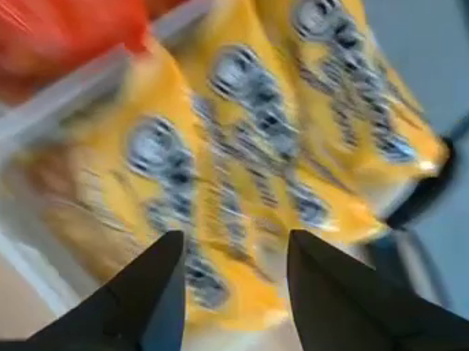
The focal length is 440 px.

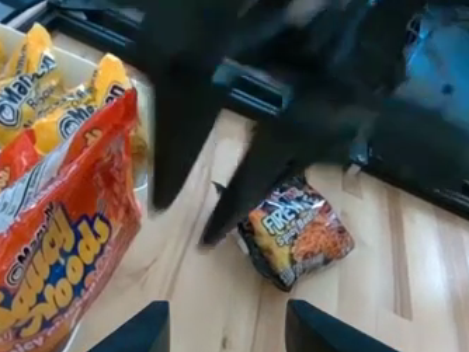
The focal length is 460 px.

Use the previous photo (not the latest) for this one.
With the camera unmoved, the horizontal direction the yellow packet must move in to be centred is left.
